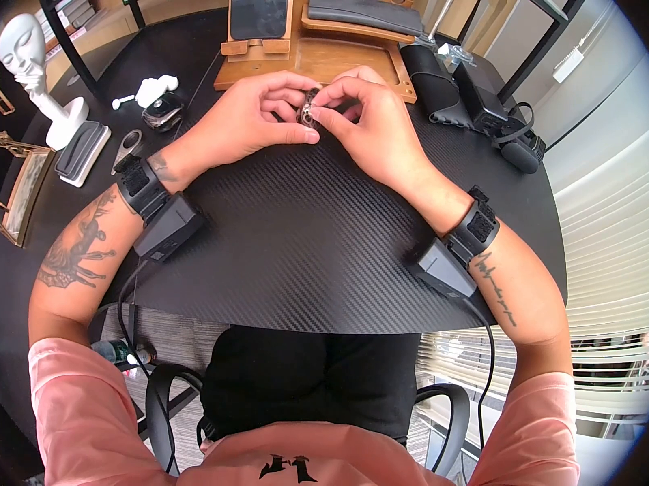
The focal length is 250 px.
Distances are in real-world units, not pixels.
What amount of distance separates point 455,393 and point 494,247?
34.8cm

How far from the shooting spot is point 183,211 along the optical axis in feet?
0.60

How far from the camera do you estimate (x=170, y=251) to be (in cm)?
19.9

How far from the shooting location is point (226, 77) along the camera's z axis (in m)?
0.26

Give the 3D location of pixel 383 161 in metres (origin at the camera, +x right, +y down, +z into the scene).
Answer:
(0.051, -0.069, 0.200)

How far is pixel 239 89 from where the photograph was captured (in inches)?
7.34

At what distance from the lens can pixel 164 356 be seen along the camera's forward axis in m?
0.82

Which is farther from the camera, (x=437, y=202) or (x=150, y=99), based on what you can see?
(x=150, y=99)

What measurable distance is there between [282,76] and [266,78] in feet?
0.06

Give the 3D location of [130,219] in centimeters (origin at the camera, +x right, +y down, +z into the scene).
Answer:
(-17.6, -2.1, 17.6)

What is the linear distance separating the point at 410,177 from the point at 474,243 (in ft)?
0.27

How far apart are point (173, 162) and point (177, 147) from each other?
14 millimetres

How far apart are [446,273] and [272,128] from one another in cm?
20.3

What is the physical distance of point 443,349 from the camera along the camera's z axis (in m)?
0.94

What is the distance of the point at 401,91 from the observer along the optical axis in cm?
28.7

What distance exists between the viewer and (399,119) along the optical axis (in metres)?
0.19

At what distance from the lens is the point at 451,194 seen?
19.5cm

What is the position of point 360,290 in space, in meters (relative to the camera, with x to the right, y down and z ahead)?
(0.036, 0.047, 0.244)

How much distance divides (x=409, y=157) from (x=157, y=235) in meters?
0.23
